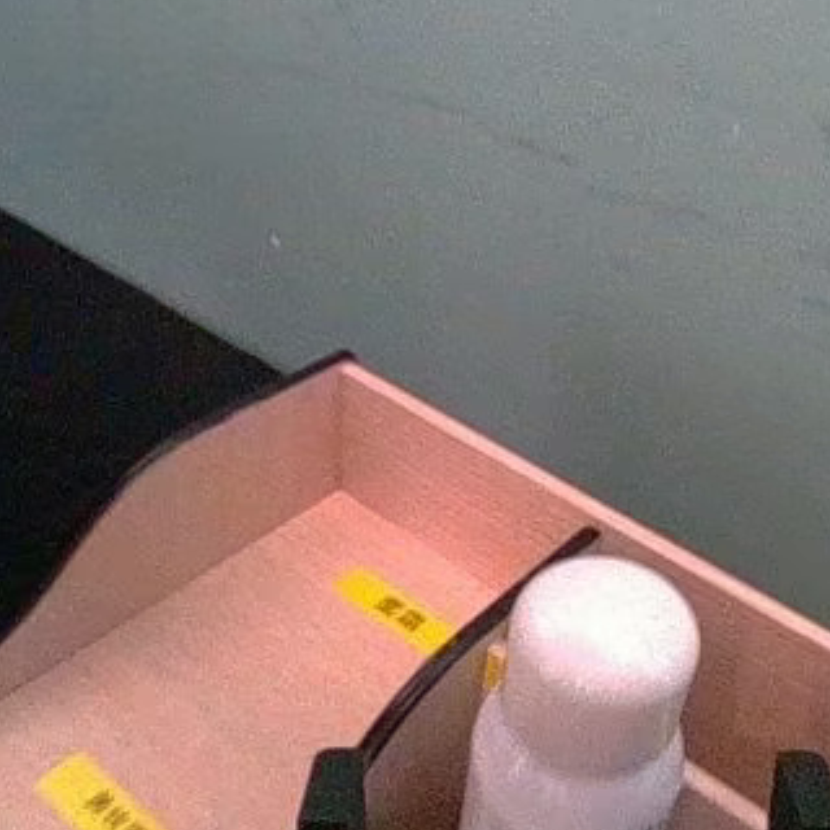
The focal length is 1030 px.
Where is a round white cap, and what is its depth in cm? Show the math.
Location: (600, 639)
Edges: (571, 771), (623, 562)
Size in the image = sqrt((623 - 571)**2 + (771 - 562)**2) = 215 px
Real size ~ 4.0 cm
Depth = focal length * real size / size in the image = 1030 * 4.0 / 215 = 19.2 cm
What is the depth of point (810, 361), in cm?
37.4
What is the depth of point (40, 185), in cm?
65.9
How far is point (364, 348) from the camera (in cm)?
52.9
